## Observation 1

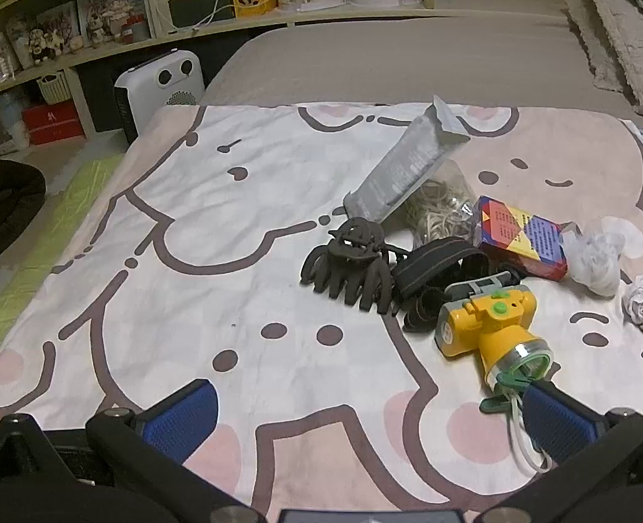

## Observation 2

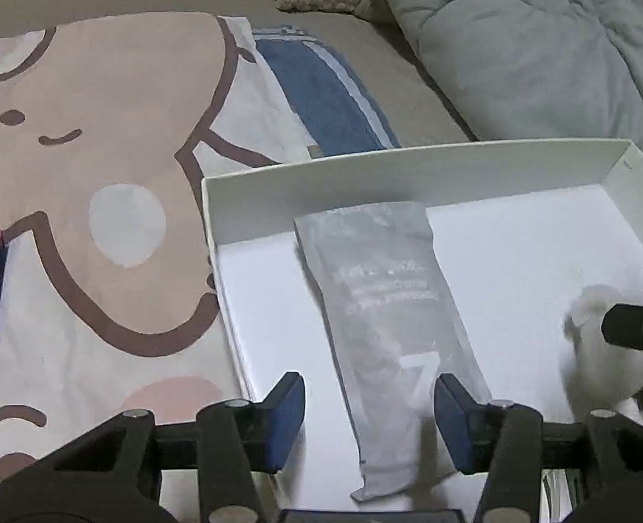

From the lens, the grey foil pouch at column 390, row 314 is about 206 millimetres away.
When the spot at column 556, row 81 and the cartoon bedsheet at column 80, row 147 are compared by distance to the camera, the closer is the cartoon bedsheet at column 80, row 147.
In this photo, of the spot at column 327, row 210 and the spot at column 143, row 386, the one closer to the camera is the spot at column 143, row 386.
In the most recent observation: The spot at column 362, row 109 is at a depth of 365 millimetres.
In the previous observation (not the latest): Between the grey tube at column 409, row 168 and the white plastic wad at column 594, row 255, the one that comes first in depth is the white plastic wad.
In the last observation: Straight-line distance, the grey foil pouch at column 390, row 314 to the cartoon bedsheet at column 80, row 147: 231 millimetres.
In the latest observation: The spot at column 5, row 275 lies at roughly 210 millimetres from the camera.
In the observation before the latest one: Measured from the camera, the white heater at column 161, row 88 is 996 millimetres away.
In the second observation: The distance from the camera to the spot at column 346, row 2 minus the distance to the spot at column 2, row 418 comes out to 379 millimetres.
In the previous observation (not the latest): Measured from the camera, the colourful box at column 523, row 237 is 373 millimetres away.
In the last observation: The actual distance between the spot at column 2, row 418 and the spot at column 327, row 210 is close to 193 millimetres.
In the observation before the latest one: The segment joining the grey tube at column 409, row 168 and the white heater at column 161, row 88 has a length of 828 millimetres.
